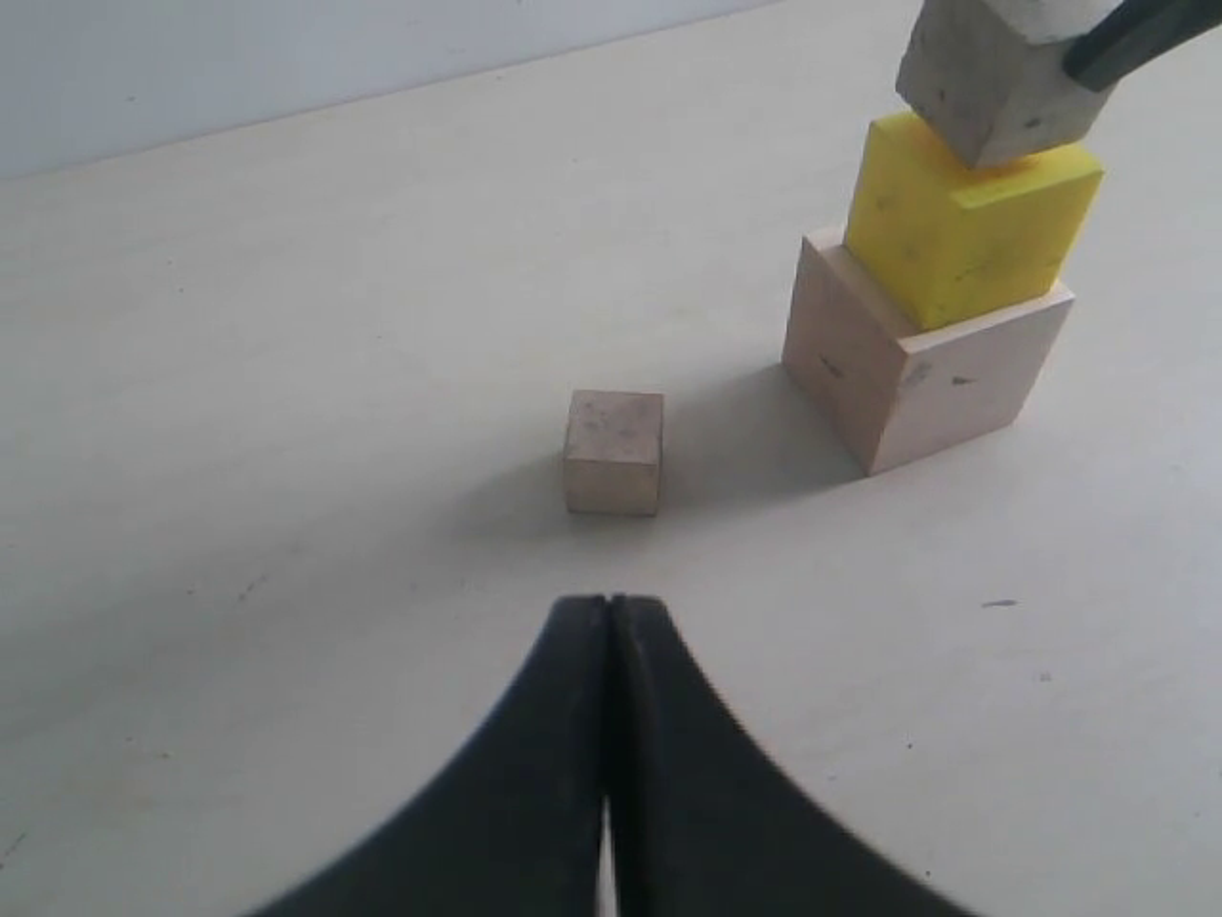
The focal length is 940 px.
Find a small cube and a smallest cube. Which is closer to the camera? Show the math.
Small cube: at (982, 75), depth: about 30.3 cm
Smallest cube: at (613, 440), depth: about 39.0 cm
Compare the depths: 30.3 < 39.0
Closer: small cube
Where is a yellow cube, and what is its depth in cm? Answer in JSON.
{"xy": [957, 239], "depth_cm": 33.5}
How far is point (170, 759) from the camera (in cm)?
34.9
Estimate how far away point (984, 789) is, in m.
0.33
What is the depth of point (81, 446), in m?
0.45
